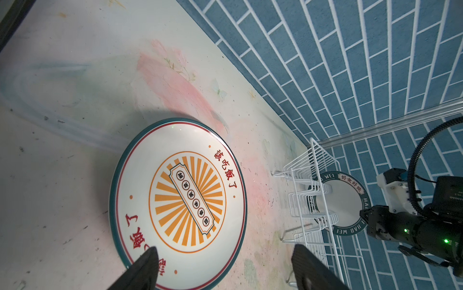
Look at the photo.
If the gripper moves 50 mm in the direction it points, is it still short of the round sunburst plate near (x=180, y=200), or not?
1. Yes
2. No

1

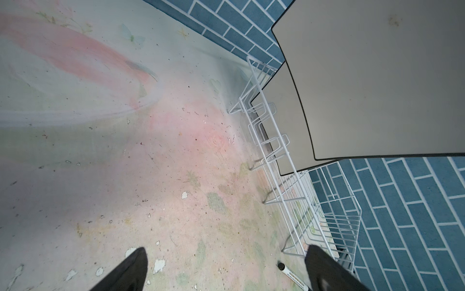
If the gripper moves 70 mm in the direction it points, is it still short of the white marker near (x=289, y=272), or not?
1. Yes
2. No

1

